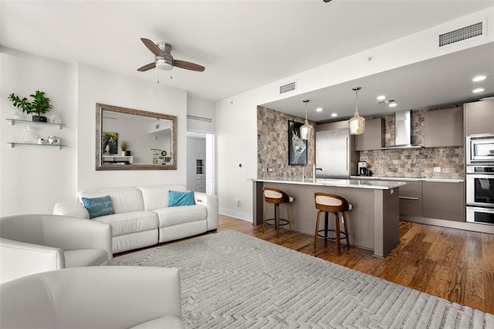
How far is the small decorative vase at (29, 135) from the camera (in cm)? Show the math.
Endpoints: (29, 126), (29, 143)
Physical size ≈ 24.9 cm
Size in the image = 143 − 126 = 17 px
Focal length ≈ 230 px
Distance from the camera = focal length × physical size ÷ size in the image = 230 × 24.9 ÷ 17 = 336.9 cm
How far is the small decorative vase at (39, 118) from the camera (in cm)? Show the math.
Endpoints: (31, 118), (47, 119)
Physical size ≈ 23.0 cm
Size in the image = √((47 − 31)² + (119 − 118)²) = 16 px
Distance from the camera = focal length × physical size ÷ size in the image = 230 × 23.0 ÷ 16 = 330.6 cm
